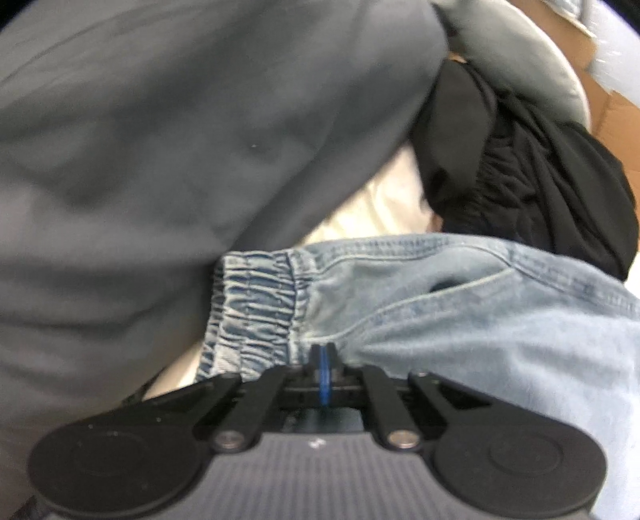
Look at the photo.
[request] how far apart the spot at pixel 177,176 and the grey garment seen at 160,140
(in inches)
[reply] 0.7 in
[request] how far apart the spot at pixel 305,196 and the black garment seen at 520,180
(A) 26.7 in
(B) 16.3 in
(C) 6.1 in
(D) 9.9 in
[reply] C
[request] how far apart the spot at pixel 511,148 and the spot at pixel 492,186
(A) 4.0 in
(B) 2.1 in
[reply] B
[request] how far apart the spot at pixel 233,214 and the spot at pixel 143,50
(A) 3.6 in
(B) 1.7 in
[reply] A
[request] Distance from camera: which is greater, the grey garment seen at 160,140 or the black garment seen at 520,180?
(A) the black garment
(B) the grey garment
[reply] A
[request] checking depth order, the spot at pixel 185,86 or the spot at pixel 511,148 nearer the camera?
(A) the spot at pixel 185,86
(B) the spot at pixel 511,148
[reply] A
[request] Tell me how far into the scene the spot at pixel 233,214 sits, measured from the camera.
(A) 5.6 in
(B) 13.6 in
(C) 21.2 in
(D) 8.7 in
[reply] A
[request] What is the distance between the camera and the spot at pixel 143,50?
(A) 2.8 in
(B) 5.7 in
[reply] A
